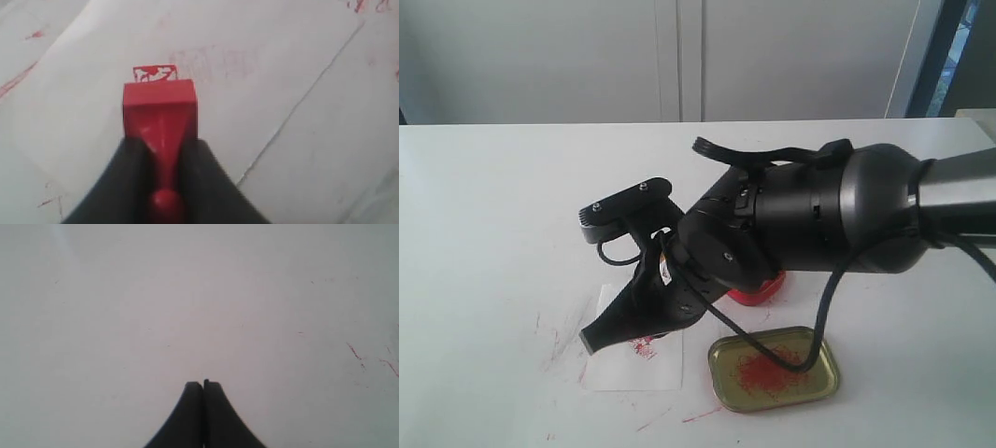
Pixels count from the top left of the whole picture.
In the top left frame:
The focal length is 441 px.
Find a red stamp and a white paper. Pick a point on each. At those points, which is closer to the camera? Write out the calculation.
Red stamp: pixel (158, 107), depth: about 11.3 cm
White paper: pixel (187, 28), depth: about 20.4 cm
Depths: 11.3 < 20.4
Answer: red stamp
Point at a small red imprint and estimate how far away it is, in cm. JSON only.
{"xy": [153, 72], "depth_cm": 20.2}
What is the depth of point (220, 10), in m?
0.20
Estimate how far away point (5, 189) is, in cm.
19.7
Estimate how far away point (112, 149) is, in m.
0.20
